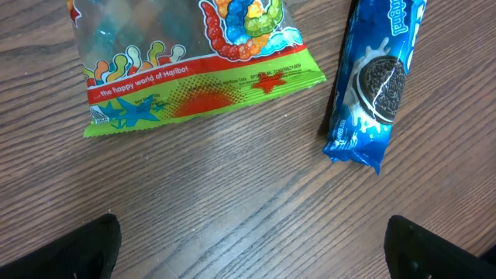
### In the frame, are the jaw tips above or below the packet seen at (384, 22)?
In the frame, the jaw tips are below the packet seen at (384, 22).

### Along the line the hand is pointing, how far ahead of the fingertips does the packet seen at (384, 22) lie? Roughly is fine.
Estimated 12cm.

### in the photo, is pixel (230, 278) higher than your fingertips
No.

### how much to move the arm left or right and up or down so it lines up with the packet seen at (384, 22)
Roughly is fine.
Go 10cm right and 7cm up.

